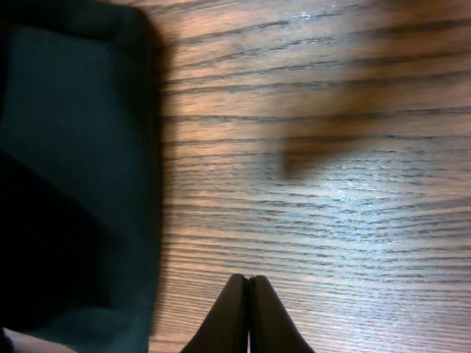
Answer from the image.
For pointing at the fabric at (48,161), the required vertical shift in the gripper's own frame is up.
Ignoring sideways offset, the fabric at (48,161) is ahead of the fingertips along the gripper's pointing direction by 4.4cm.
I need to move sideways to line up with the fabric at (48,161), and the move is 7.9cm to the left.
